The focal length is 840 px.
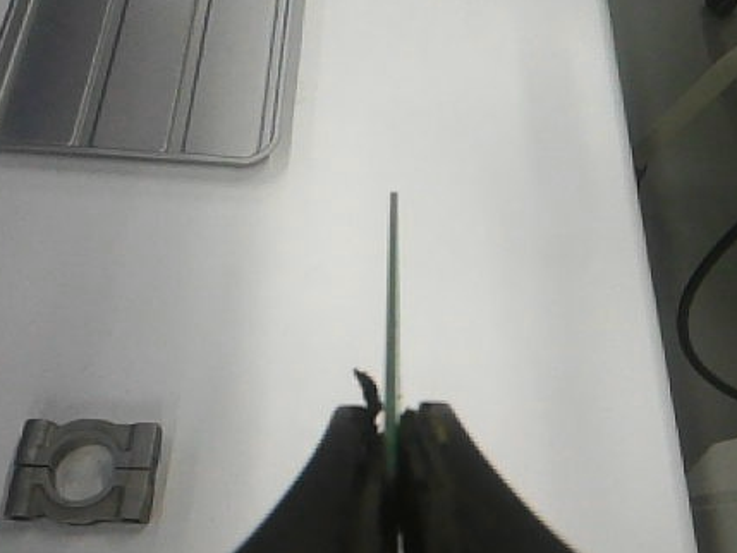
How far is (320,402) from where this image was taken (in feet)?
1.184

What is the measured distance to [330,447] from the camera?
111 millimetres

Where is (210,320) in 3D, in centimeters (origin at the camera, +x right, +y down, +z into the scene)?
(-7.0, 1.9, 37.7)

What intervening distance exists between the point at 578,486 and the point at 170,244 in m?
0.211

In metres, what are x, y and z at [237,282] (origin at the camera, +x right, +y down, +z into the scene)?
(-0.060, 0.003, 0.387)

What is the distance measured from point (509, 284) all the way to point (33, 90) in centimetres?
25.7

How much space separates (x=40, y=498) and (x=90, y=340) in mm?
71

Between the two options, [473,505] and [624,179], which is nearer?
[473,505]

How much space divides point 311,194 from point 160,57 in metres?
0.115

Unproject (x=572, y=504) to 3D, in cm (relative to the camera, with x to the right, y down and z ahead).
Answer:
(8.4, 9.3, 34.5)

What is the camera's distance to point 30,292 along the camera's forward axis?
37.8cm

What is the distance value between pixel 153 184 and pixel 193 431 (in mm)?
127

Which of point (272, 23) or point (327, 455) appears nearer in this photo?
point (327, 455)

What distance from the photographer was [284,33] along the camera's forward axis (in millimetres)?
459

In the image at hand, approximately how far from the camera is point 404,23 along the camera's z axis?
472 mm

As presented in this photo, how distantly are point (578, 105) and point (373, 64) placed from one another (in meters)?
0.112

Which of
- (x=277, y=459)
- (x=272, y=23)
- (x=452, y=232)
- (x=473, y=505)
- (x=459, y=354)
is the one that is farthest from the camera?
(x=272, y=23)

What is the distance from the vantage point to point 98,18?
457 millimetres

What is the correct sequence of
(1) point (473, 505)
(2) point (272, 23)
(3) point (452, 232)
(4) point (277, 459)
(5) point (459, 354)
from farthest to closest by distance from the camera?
(2) point (272, 23) > (3) point (452, 232) > (5) point (459, 354) > (4) point (277, 459) > (1) point (473, 505)

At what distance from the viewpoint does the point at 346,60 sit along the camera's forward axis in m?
0.455

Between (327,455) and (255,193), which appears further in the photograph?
(255,193)

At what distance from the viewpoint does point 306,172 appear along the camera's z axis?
418mm

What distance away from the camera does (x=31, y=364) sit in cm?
36.2
